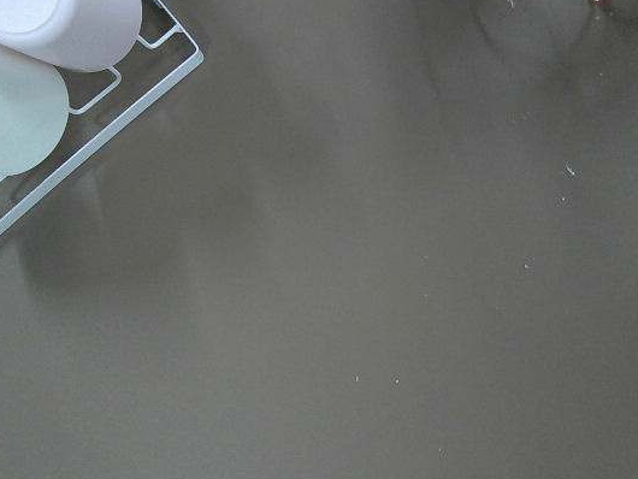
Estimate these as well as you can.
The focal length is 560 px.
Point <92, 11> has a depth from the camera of 27.8 cm.
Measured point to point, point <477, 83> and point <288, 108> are 13.3 cm apart.
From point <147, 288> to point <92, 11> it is 18.9 cm.
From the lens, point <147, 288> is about 39.5 cm away.
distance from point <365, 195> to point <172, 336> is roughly 16.6 cm
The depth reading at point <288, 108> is 40.1 cm.
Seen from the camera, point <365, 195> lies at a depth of 38.9 cm.
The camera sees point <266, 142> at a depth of 39.9 cm.
